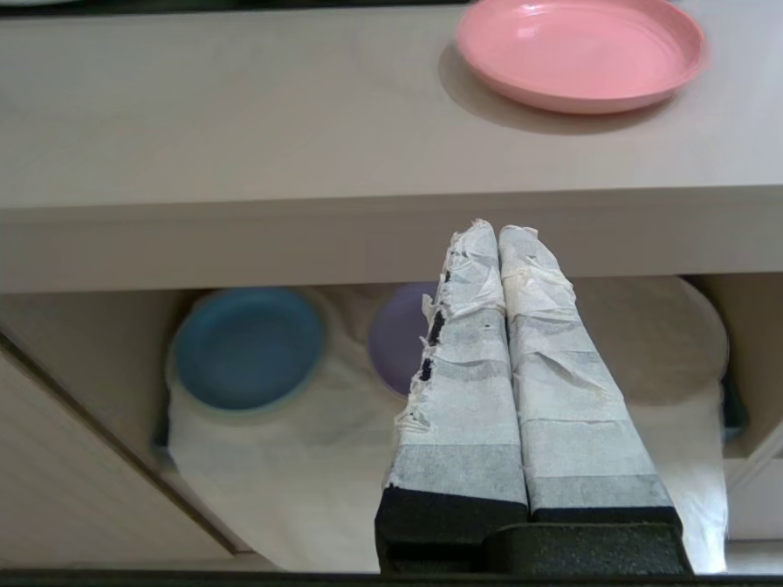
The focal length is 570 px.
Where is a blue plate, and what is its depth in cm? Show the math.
Location: (248, 347)
Endpoints: (171, 349), (322, 349)
Span in pixels = 322 - 171 = 151 px
True span: about 19.5 cm
Distance from the camera = focal length * true span / span in pixels = 570 * 19.5 / 151 = 73.6 cm
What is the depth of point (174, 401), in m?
0.703
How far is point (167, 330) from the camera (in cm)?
74.8
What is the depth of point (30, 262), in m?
0.408
